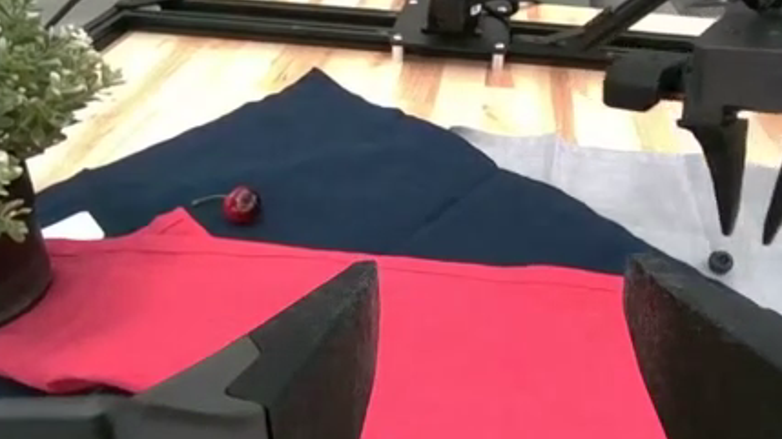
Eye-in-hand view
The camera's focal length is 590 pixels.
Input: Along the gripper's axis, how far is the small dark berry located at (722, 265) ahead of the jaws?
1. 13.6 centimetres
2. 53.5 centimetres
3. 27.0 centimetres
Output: 3
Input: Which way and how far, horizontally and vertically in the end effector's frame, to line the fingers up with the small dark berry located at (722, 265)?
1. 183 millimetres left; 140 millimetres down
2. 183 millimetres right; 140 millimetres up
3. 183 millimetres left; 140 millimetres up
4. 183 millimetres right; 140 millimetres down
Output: 4
